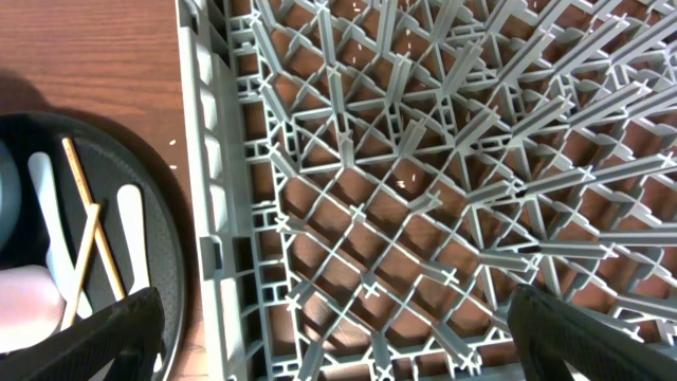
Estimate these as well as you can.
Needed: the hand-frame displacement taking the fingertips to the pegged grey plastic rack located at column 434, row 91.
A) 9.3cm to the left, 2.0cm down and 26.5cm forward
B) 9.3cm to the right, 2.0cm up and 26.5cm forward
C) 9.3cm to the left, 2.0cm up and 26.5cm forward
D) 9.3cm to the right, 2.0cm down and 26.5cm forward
B
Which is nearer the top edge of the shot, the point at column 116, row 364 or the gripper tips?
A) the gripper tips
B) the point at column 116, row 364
A
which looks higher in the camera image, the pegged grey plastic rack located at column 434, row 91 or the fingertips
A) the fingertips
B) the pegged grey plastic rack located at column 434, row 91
B
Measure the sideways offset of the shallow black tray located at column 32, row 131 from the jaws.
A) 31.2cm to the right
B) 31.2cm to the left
B
